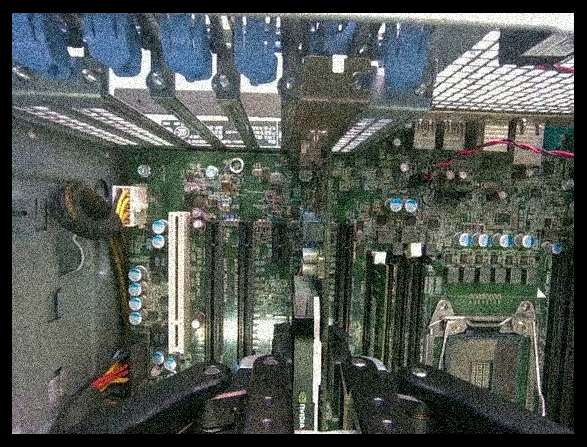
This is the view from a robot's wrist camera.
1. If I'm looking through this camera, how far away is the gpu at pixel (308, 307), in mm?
About 123 mm.
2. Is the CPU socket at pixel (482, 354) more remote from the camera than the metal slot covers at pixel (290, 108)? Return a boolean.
True
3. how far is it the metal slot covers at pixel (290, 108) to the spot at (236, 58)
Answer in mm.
About 29 mm.
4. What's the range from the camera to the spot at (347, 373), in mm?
About 100 mm.
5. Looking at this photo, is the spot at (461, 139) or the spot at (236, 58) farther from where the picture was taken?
The spot at (461, 139).
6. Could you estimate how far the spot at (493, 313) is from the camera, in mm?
About 226 mm.
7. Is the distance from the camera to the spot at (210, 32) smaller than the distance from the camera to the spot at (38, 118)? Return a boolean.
True
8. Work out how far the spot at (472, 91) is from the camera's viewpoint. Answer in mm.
About 152 mm.
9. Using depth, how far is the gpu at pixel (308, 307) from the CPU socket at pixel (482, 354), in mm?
About 168 mm.
